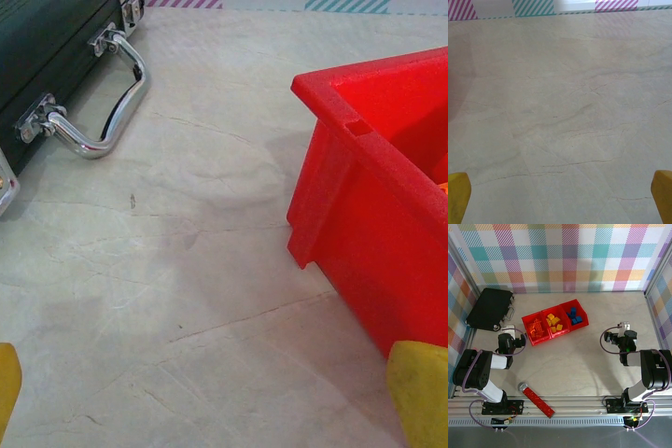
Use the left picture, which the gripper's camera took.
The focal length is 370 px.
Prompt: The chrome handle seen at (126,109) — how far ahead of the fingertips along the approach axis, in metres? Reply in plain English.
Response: The fingertips would draw even with the chrome handle seen at (126,109) after a forward move of 0.183 m.

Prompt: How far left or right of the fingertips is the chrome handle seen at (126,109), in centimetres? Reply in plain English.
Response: The off-center distance of the chrome handle seen at (126,109) from the gripper centerline is 4.8 cm left.

